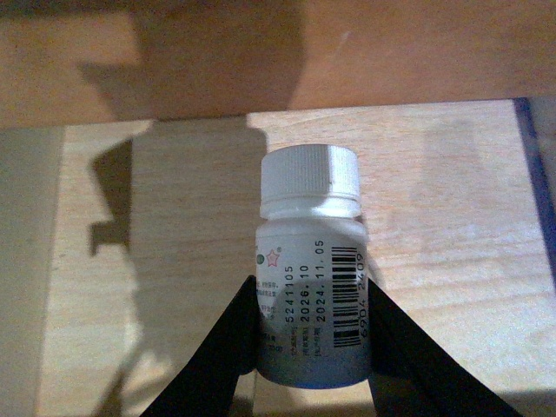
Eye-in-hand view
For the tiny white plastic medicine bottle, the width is 2.7 cm.
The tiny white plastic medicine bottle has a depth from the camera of 8.2 cm.
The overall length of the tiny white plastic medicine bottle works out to 5.7 cm.
